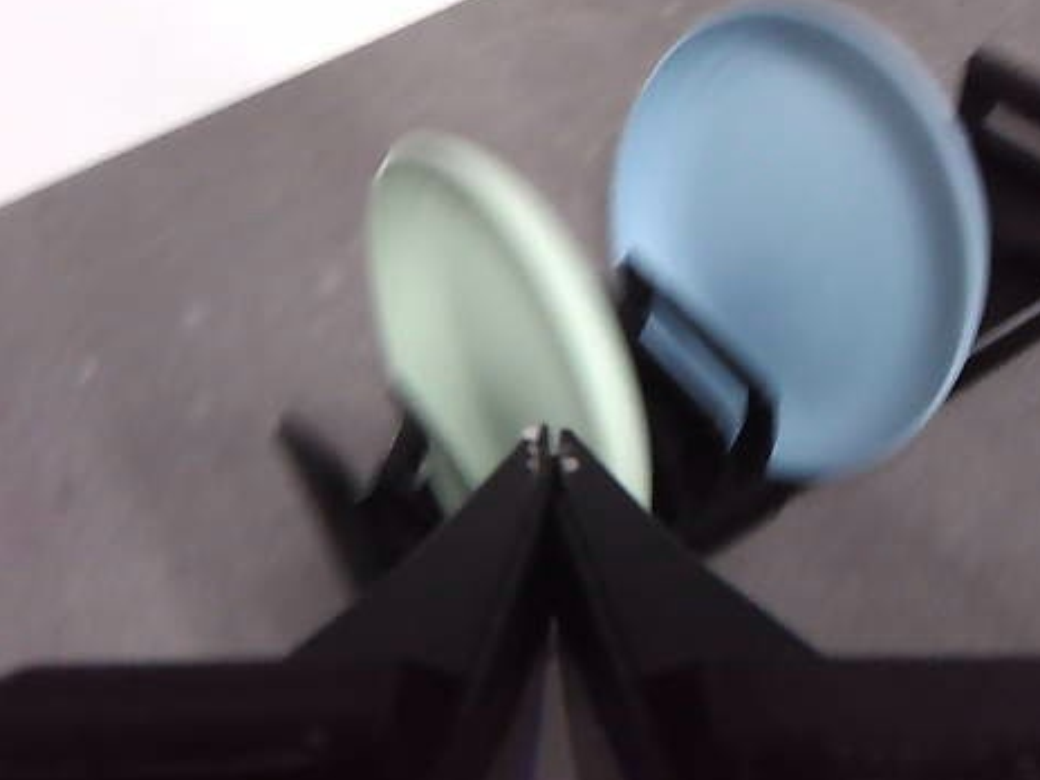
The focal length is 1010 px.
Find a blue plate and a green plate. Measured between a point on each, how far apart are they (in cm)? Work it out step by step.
Blue plate: pixel (799, 200), depth ≈ 42.1 cm
Green plate: pixel (500, 337), depth ≈ 41.6 cm
Gap in the image plane ≈ 13.5 cm
Depth gap = 42.1 - 41.6 = 0.5 cm
Total distance = √(gap in the image plane² + depth gap²) = √(13.5² + 0.5²) = 13.5 cm
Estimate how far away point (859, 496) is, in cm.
44.5
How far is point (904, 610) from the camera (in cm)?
40.6
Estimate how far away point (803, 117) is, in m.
0.415
